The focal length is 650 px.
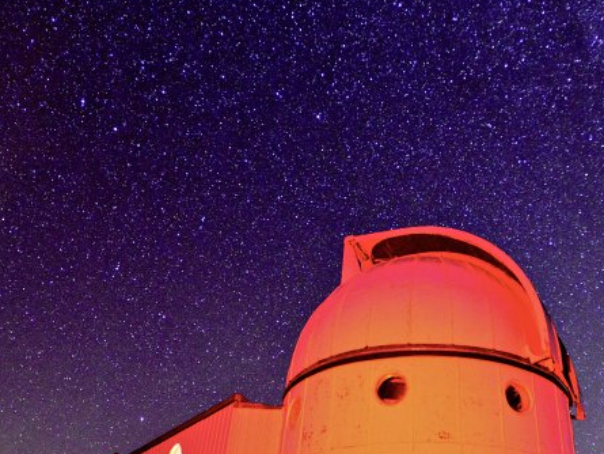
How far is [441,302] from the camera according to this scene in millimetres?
12787

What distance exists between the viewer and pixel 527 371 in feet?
40.3

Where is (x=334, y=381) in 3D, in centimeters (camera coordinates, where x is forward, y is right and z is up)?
(1272, 68, -302)

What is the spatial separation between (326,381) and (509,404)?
11.6 ft

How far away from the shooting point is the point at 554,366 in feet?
41.6

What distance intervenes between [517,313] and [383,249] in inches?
157

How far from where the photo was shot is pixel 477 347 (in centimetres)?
1204

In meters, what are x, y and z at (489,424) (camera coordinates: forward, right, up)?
(11.26, 3.32, -3.57)

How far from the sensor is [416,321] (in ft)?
41.2

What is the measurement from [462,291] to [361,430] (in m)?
3.43

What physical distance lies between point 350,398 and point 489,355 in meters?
2.71

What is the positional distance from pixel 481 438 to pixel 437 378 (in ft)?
4.20

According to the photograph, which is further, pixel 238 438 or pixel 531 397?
pixel 238 438

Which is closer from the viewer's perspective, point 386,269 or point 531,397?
point 531,397

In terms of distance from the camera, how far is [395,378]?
12.1 metres

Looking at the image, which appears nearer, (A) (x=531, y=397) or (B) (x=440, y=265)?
(A) (x=531, y=397)

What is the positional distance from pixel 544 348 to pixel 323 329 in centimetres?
457

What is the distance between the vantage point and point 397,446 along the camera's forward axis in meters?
11.3

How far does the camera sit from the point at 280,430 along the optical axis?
48.0ft

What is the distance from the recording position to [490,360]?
11990mm

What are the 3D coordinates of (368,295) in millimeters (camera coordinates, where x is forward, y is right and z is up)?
(13649, 1430, -1505)
